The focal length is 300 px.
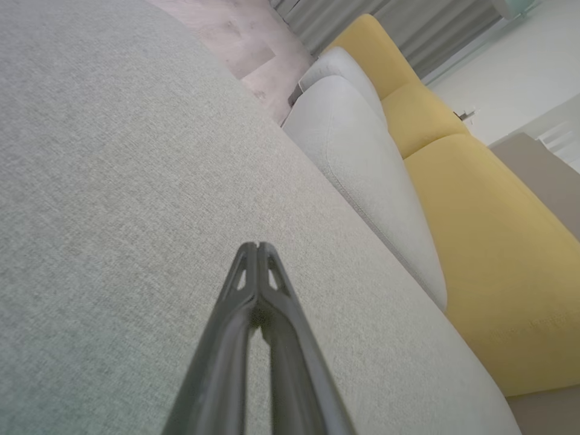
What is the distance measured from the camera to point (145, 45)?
0.262 m

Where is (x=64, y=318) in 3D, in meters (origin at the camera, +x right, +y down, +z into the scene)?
(-0.095, 0.042, 0.111)

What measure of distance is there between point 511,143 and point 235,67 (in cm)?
150.0

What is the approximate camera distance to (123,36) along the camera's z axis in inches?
9.66

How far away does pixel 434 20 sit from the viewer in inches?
123.75

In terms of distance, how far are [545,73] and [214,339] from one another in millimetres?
2622

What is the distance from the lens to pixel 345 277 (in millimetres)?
300

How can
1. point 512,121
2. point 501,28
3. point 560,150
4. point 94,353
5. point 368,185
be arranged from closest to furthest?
point 94,353
point 368,185
point 560,150
point 512,121
point 501,28

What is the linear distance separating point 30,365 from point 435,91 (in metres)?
3.372

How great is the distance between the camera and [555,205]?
4.081 feet

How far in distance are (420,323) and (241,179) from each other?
0.306m

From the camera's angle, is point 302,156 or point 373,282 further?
point 302,156

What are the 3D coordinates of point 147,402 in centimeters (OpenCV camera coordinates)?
(-6.4, 8.3, 12.1)

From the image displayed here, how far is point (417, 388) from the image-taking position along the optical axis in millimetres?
297

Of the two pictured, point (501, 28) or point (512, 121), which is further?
point (501, 28)

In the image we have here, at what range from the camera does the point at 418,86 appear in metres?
2.446

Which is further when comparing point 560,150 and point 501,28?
point 501,28

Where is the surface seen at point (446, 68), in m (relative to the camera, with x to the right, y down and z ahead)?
(1.550, -1.487, 3.137)

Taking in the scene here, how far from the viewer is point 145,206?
165 mm

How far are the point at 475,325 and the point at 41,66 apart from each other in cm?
96.3

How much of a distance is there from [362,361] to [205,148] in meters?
0.220

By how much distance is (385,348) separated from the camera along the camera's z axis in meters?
0.288

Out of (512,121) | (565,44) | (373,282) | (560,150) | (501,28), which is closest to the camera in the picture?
(373,282)
